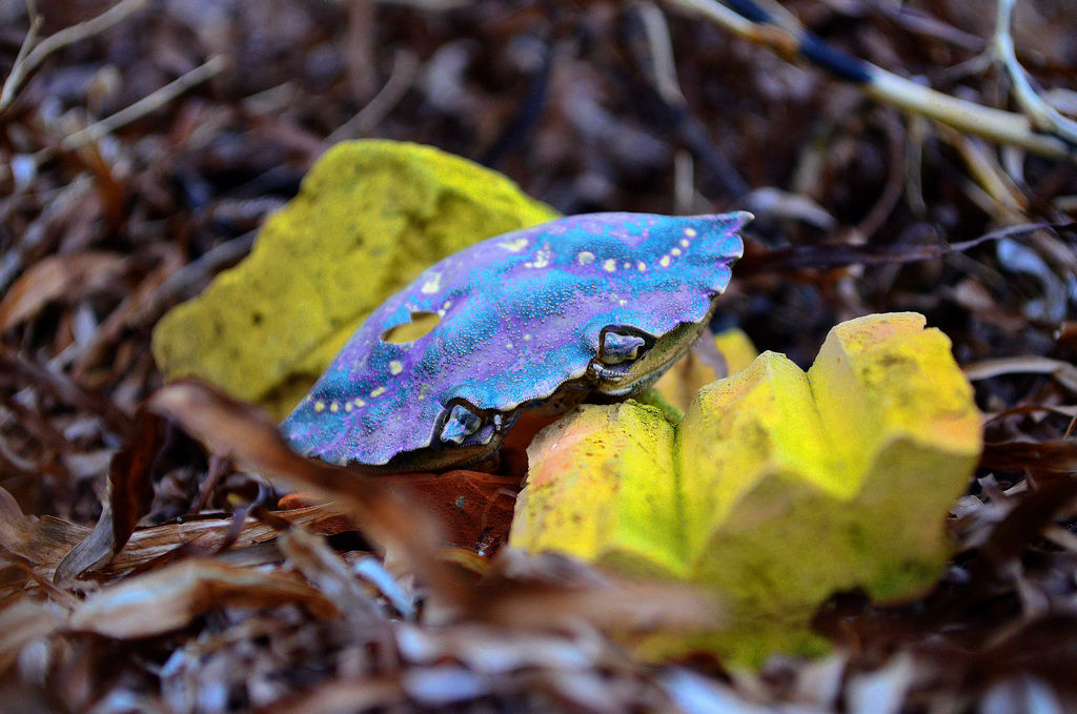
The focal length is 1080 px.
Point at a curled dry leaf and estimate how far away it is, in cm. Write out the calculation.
Location: (421, 530)
Edges: (149, 401), (710, 625)
Apparent size = √((710 − 149)² + (625 − 401)²) = 604 px
Real size ≈ 5.9 cm
Distance = focal length × real size ÷ apparent size = 1080 × 5.9 ÷ 604 = 10.5 cm
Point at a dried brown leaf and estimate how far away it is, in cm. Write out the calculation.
Location: (188, 597)
Edges: (73, 613), (318, 591)
Apparent size = √((318 − 73)² + (613 − 591)²) = 246 px
Real size ≈ 2.7 cm
Distance = focal length × real size ÷ apparent size = 1080 × 2.7 ÷ 246 = 11.9 cm
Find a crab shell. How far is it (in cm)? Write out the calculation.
Location: (519, 338)
Edges: (288, 437), (748, 218)
Apparent size = √((748 − 288)² + (437 − 218)²) = 509 px
Real size ≈ 6.4 cm
Distance = focal length × real size ÷ apparent size = 1080 × 6.4 ÷ 509 = 13.6 cm
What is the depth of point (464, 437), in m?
0.131
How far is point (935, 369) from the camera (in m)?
0.111
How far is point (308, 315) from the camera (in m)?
0.171
